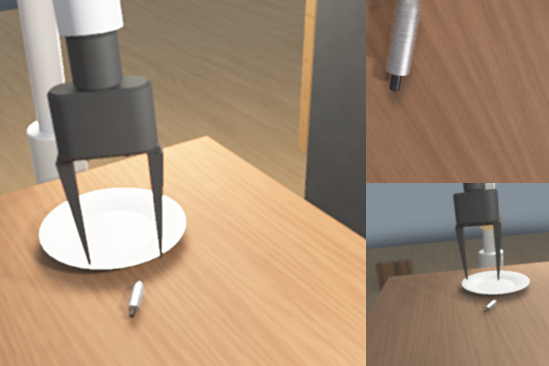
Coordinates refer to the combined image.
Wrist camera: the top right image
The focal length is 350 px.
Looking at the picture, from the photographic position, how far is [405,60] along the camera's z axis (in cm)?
16.5

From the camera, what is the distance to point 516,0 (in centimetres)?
17.5

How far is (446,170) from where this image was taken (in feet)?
0.703

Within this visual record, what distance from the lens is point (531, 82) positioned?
19.8cm

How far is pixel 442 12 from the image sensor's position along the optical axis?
0.170 meters

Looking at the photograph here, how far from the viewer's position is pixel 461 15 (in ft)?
0.568

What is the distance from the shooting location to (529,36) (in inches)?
7.29
